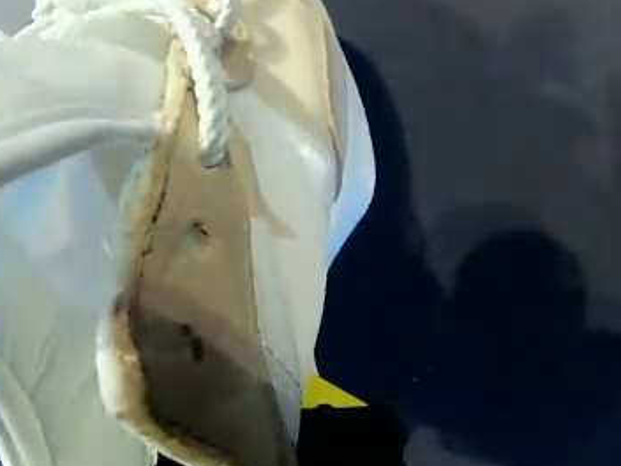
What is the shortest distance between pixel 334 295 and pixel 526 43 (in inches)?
7.29

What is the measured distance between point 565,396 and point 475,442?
0.177 feet

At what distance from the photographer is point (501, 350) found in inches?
6.46

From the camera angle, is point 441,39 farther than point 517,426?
Yes

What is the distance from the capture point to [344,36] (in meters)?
0.21

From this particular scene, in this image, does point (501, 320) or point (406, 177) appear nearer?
point (501, 320)

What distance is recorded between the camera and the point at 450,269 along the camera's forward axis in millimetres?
180

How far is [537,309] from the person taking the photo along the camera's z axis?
0.16 m

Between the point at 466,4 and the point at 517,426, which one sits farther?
the point at 466,4

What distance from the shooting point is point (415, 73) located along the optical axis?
19.5 cm

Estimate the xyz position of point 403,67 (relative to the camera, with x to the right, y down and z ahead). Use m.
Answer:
(0.055, -0.096, 0.198)

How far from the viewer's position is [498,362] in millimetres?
164

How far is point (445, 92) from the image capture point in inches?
7.36

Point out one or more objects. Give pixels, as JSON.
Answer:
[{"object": "shoe", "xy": [134, 203]}]

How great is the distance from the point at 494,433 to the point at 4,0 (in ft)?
6.40

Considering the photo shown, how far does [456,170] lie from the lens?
0.598 feet

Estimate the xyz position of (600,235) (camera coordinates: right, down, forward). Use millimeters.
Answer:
(148, 2, 147)

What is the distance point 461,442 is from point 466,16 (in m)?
0.24
